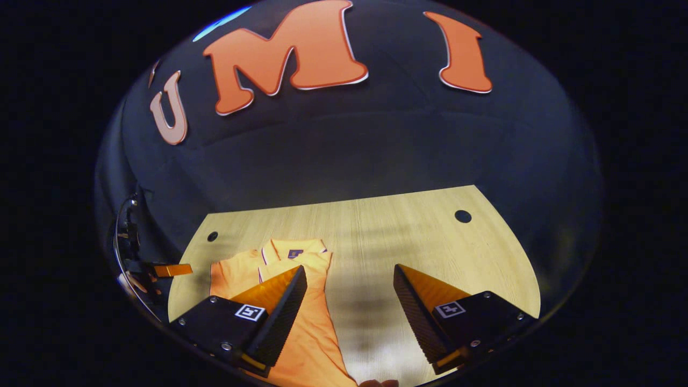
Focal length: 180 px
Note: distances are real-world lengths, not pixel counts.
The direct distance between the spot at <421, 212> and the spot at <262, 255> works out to 18.4 in.
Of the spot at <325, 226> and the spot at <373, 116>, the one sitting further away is the spot at <325, 226>.
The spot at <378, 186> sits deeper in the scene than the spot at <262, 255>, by 3.9 in.
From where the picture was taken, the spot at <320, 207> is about 21.7 in away.
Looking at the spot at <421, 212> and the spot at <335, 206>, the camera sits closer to the spot at <421, 212>.
